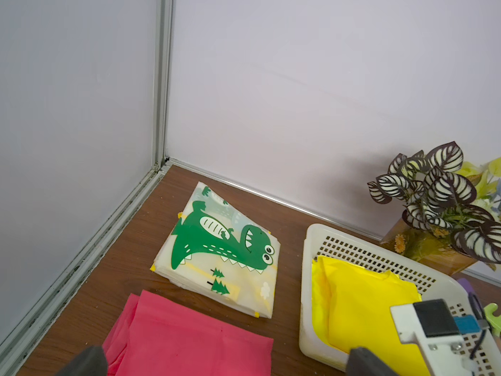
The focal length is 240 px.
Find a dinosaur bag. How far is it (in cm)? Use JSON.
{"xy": [216, 257], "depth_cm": 46.4}
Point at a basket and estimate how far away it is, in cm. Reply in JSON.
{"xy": [328, 242], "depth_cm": 54.0}
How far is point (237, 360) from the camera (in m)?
0.359
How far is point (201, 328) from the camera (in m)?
0.377
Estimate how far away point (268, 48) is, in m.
0.530
